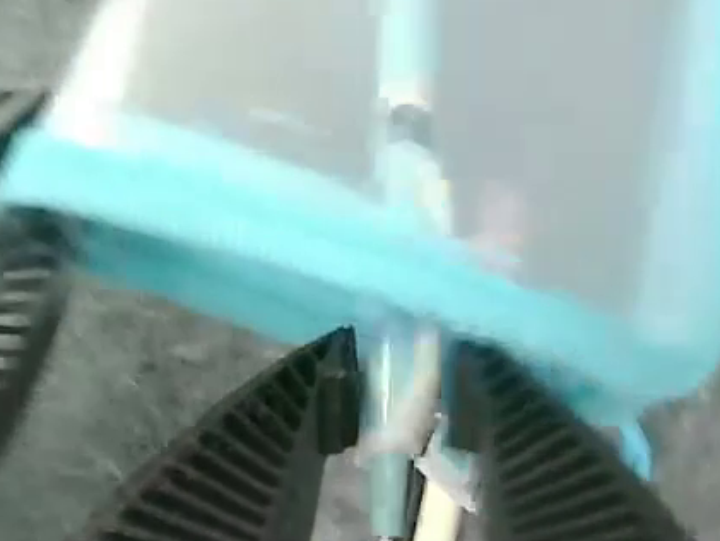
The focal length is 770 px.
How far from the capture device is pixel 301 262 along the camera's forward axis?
0.13 metres

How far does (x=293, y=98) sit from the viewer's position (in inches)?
6.67

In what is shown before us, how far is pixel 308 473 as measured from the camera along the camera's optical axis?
0.11 meters

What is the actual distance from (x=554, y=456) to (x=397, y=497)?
0.04 meters

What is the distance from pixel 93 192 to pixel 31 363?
31mm

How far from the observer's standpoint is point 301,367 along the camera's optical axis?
0.12 meters

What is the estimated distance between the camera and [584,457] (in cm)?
9.9

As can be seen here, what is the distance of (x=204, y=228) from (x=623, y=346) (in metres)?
0.08

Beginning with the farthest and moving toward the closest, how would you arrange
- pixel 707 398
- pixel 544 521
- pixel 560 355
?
pixel 707 398 → pixel 560 355 → pixel 544 521

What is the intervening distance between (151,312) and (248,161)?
12.8 cm

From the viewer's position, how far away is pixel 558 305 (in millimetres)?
138

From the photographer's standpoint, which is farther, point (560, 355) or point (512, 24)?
point (512, 24)

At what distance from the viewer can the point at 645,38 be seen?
0.651 ft

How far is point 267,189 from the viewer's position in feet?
0.45

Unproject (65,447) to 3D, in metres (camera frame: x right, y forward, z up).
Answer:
(-0.095, 0.263, -0.057)

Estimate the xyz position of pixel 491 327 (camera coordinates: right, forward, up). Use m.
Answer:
(0.023, 0.131, -0.010)

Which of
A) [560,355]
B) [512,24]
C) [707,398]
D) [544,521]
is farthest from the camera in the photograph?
[707,398]

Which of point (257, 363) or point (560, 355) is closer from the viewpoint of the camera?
point (560, 355)

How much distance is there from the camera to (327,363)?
0.12 meters

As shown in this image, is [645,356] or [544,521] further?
[645,356]

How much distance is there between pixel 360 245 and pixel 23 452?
7.19 inches

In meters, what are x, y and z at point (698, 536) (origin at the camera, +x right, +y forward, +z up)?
(0.108, 0.244, -0.085)
